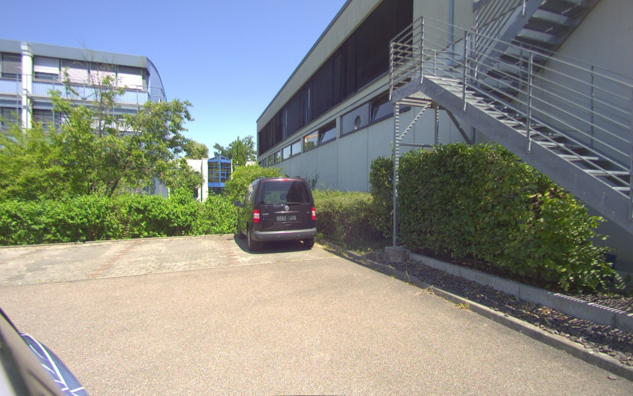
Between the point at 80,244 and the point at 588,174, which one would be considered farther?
the point at 80,244

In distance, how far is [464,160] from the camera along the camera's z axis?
4.74 metres

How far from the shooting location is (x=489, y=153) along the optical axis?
4393 millimetres

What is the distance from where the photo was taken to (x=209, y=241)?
10.8 metres

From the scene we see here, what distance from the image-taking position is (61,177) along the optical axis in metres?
11.2

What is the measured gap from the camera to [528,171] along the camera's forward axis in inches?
156

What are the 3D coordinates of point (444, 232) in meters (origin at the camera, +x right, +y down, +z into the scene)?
(2.13, 0.56, 5.26)

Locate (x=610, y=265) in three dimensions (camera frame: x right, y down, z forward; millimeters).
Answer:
(3192, 714, 3517)

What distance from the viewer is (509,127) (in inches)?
165

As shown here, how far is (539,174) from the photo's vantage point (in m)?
3.92

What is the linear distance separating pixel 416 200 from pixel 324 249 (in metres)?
3.33

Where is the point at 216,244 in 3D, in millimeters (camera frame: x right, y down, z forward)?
(-2939, 1426, 10162)

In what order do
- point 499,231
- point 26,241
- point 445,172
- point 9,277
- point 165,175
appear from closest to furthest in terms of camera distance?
point 499,231
point 445,172
point 9,277
point 26,241
point 165,175

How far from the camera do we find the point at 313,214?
8.16 m

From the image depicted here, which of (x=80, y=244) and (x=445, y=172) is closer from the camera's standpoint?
(x=445, y=172)

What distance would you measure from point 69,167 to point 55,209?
2.57 metres

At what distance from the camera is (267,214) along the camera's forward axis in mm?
7793

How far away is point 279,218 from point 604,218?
19.4ft

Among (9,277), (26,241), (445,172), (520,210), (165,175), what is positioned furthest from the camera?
(165,175)

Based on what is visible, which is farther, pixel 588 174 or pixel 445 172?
pixel 445 172

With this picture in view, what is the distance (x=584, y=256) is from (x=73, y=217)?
475 inches

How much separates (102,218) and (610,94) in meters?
12.6

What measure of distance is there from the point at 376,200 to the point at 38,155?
35.3 ft
